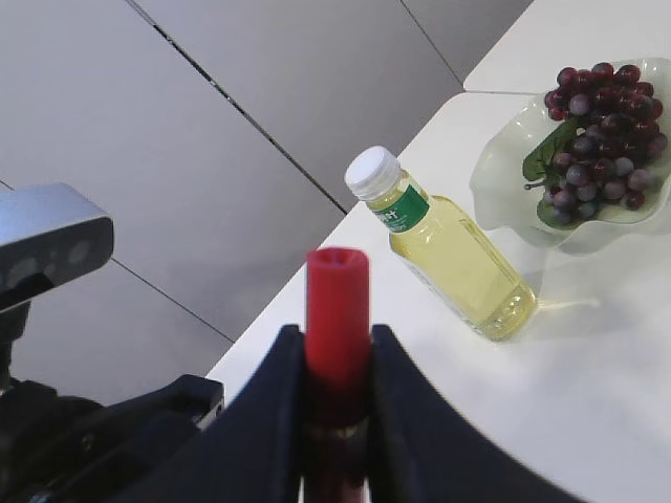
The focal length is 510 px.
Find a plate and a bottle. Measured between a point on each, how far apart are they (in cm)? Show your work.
Plate: at (503, 178), depth ≈ 54.1 cm
Bottle: at (451, 246), depth ≈ 40.8 cm
Difference across the image ≈ 10.8 cm
Depth difference = 54.1 - 40.8 = 13.3 cm
Straight-line distance = sqrt(difference across the image^2 + depth difference^2) = sqrt(10.8^2 + 13.3^2) = 17.1 cm
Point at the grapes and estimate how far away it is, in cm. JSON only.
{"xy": [592, 126], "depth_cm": 46.7}
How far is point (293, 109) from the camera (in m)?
1.096
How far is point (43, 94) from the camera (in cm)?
92.2
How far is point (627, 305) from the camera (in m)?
0.400
